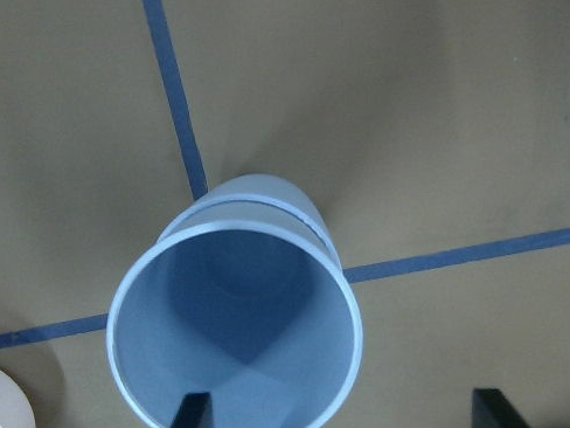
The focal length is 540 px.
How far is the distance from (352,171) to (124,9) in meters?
0.149

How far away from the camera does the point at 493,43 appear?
0.279 metres

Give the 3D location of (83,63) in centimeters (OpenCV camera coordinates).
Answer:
(-10.9, -8.1, 29.6)

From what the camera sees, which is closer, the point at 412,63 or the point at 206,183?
the point at 412,63

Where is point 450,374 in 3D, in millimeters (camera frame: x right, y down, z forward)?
(105, 102, 338)

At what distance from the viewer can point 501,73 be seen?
283mm

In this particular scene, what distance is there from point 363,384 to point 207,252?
13.2 centimetres

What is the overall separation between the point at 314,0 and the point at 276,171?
0.304 ft

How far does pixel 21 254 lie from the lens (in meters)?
0.331

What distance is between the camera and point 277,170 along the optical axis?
12.05 inches

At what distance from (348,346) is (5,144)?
0.778ft

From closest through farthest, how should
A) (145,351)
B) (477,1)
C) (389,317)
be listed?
1. (145,351)
2. (477,1)
3. (389,317)

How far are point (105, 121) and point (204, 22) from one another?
78 mm

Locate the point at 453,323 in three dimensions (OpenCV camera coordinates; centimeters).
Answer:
(10.3, 6.7, 32.8)

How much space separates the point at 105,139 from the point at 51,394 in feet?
0.576

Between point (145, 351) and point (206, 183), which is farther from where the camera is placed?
point (206, 183)

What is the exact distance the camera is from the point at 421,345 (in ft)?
1.094

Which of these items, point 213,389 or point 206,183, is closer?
point 213,389

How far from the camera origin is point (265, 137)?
301mm

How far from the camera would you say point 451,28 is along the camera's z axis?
279mm

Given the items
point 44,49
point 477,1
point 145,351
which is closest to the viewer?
point 145,351

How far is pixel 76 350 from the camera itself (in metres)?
0.348

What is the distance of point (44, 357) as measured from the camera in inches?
13.80
